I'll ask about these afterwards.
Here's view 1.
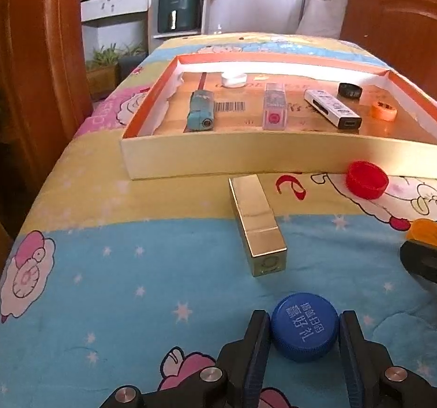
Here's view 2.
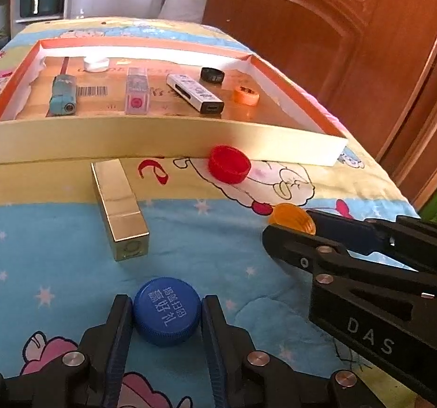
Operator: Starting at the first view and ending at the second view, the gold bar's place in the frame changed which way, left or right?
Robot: left
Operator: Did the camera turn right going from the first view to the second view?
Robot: yes
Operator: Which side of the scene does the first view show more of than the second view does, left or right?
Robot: left
